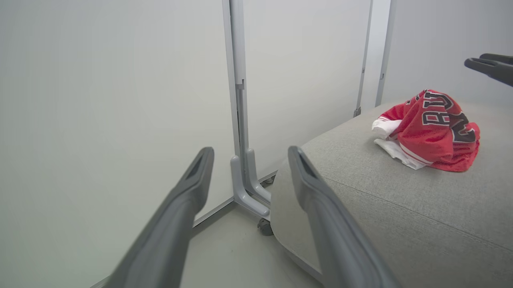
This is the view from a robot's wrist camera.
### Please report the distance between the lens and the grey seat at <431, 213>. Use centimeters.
I'd say 27.3 centimeters.

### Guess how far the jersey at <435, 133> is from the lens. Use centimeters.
Approximately 31.9 centimeters.

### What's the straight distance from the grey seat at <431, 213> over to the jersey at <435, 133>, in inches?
It's about 5.3 inches.

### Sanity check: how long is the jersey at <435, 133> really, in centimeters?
around 15.3 centimeters

